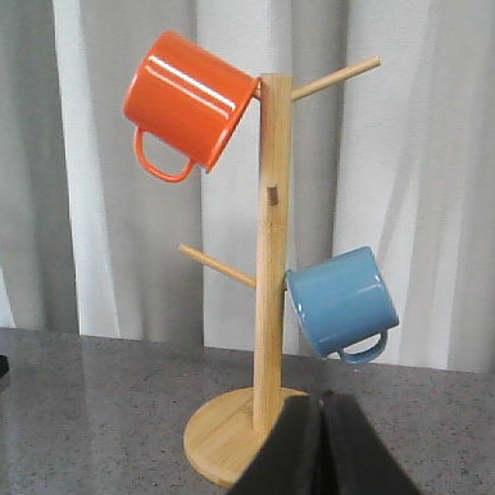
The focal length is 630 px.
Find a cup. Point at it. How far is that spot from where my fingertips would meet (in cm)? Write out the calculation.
Where the fingertips would meet: at (335, 461), depth ≈ 11.7 cm
Cup: at (187, 98), depth ≈ 41.2 cm
Forward = object depth − fingertip depth = 41.2 − 11.7 = 29.5 cm
Right of the fingertips ≈ -8.8 cm
Down from the fingertips ≈ -15.5 cm
Distance = √(forward² + right² + down²) = √(29.5² + (-8.8)² + (-15.5)²) = 34.5 cm
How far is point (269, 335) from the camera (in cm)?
48.7
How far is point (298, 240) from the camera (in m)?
0.639
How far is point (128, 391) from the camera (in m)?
0.589
